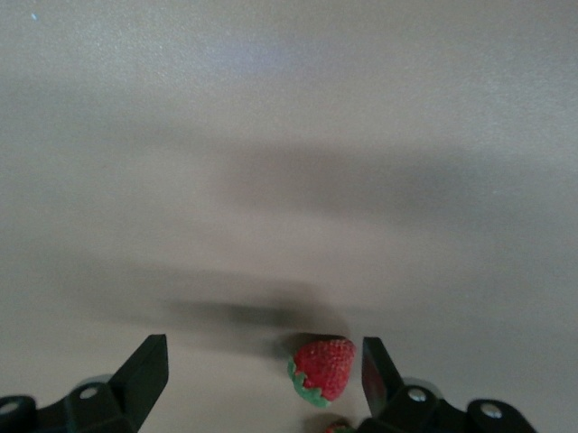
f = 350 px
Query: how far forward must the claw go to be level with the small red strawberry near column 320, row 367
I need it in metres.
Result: 0.006
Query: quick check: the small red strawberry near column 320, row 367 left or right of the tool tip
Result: right
